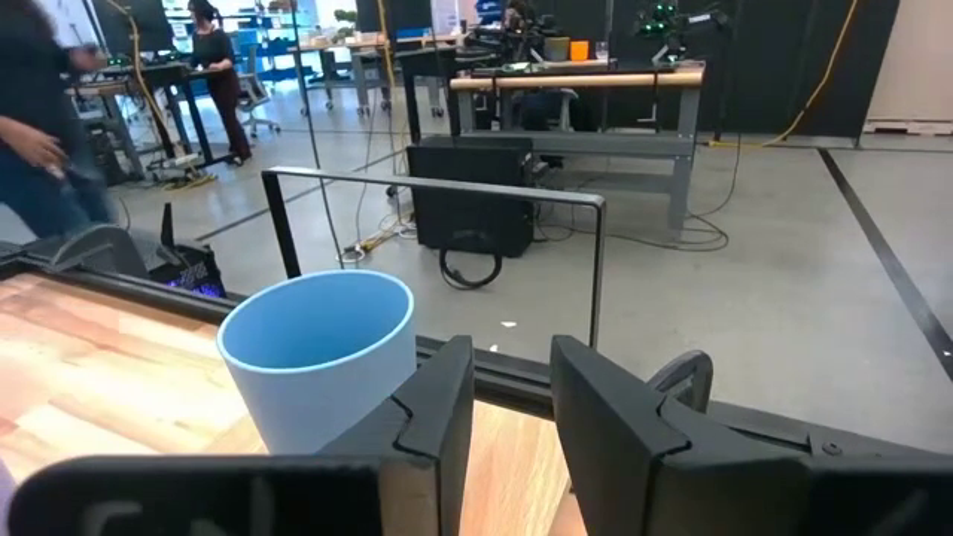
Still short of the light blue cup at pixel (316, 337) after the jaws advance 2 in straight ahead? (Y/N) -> Y
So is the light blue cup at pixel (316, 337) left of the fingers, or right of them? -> Easy: left.
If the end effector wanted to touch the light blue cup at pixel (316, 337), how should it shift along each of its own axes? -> It's 3.5 in to the left, 2.3 in down and 4.6 in forward.
